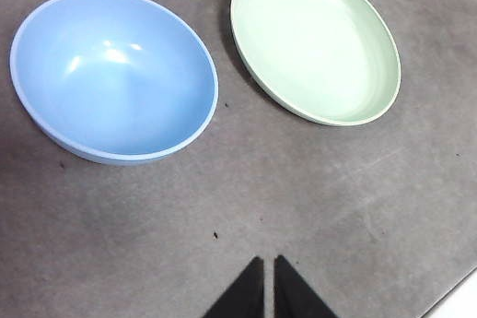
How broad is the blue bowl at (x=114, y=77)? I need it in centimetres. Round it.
13 cm.
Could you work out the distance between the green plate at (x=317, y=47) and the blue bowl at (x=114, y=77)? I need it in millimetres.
221 mm.
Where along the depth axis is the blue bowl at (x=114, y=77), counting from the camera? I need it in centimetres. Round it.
33 cm.
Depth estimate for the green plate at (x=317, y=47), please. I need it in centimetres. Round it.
45 cm.
